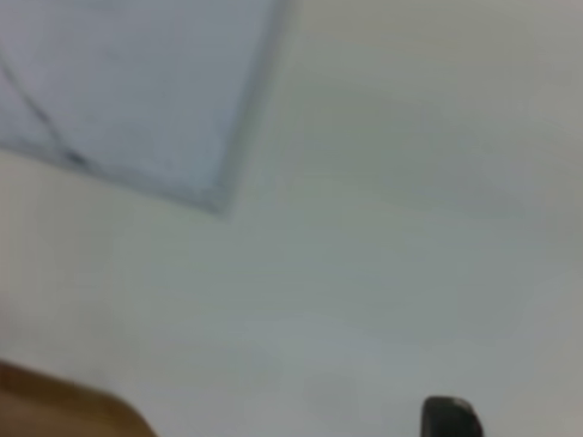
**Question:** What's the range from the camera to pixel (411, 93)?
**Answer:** Seen from the camera, pixel (411, 93) lies at a depth of 50.0 cm.

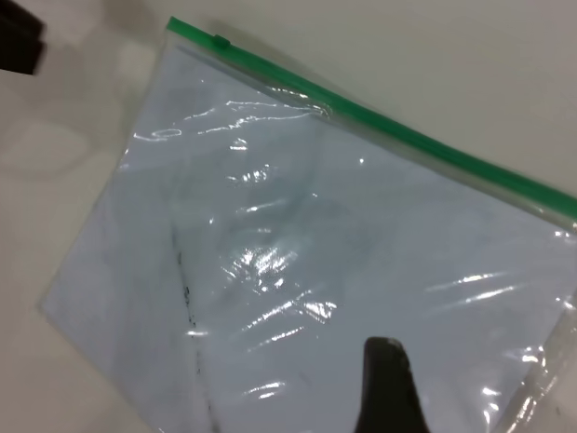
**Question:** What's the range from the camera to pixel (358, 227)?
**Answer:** Seen from the camera, pixel (358, 227) lies at a depth of 33.3 cm.

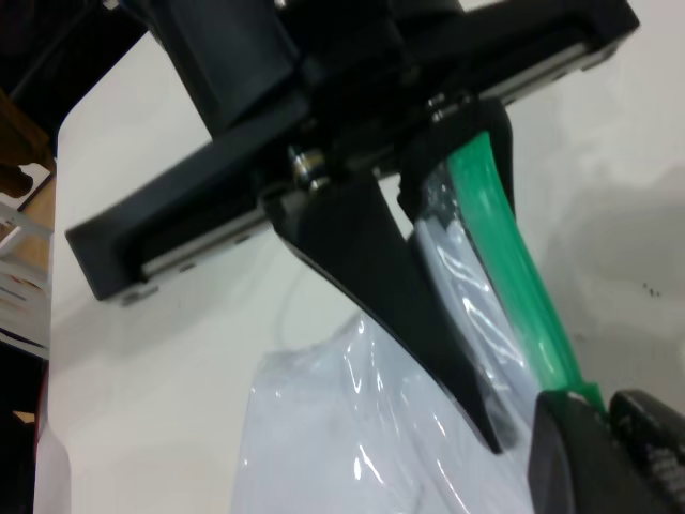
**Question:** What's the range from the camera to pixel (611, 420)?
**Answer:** Seen from the camera, pixel (611, 420) lies at a depth of 11.3 cm.

